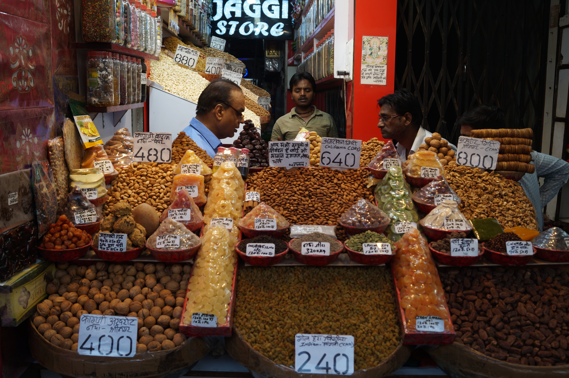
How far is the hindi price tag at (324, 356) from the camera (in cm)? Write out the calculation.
Opposite edges: (295, 352), (354, 354)
Actual size ~ 15.6 cm
Apparent size = sqrt((354 - 295)**2 + (354 - 352)**2) = 59 px
Focal length ~ 520 px
Distance = focal length * actual size / apparent size = 520 * 15.6 / 59 = 137.5 cm
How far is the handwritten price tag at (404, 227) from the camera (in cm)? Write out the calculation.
Opposite edges: (394, 228), (417, 226)
Actual size ~ 7.5 cm
Apparent size = sqrt((417 - 394)**2 + (228 - 226)**2) = 23 px
Distance = focal length * actual size / apparent size = 520 * 7.5 / 23 = 169.6 cm
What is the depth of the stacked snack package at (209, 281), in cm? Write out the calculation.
Opposite edges: (219, 225), (205, 313)
Actual size ~ 26.8 cm
Apparent size = sqrt((219 - 205)**2 + (313 - 225)**2) = 89 px
Distance = focal length * actual size / apparent size = 520 * 26.8 / 89 = 156.6 cm
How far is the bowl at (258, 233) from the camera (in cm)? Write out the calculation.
Opposite edges: (238, 226), (289, 226)
Actual size ~ 17.6 cm
Apparent size = 289 - 238 = 51 px
Distance = focal length * actual size / apparent size = 520 * 17.6 / 51 = 179.5 cm
